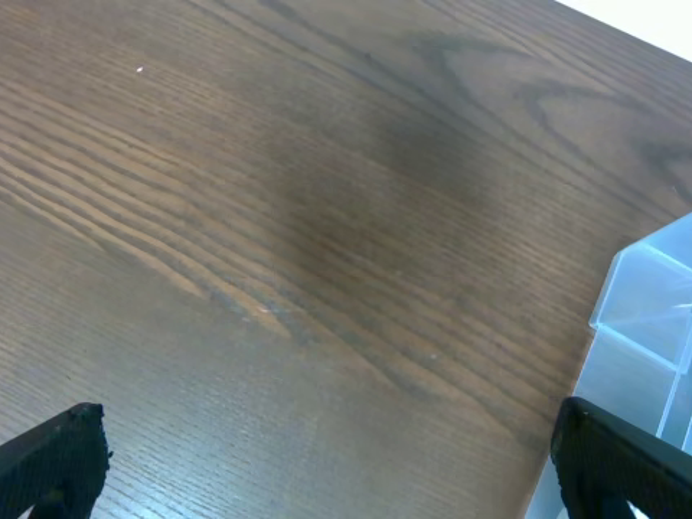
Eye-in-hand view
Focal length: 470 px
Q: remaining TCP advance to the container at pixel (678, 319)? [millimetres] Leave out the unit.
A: 210
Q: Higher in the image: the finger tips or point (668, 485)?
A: the finger tips
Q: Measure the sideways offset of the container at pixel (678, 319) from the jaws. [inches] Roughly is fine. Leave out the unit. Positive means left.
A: -10
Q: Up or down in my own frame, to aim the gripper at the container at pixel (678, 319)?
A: down
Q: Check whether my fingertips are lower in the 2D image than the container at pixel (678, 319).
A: yes
